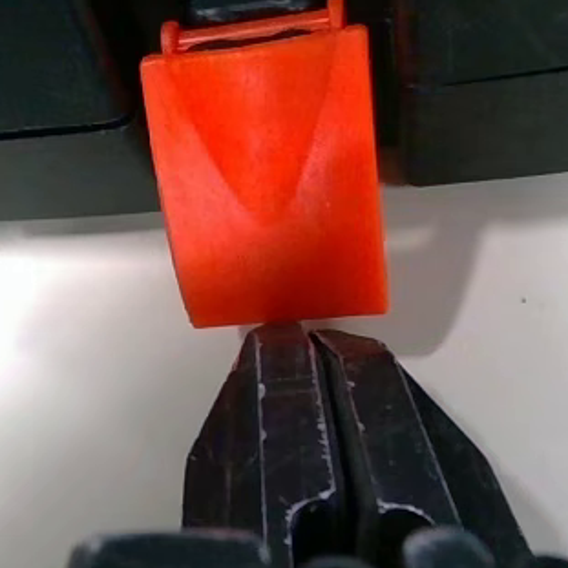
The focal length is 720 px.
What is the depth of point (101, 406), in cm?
11.0
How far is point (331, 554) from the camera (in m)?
0.067
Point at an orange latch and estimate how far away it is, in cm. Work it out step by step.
Position in the image: (256, 105)
Opposite edges: (251, 22), (277, 321)
Size in pixels = sqrt((277 - 251)**2 + (321 - 22)**2) = 300 px
True size ~ 3.8 cm
Depth = focal length * true size / size in pixels = 720 * 3.8 / 300 = 9.1 cm
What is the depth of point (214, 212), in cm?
9.1
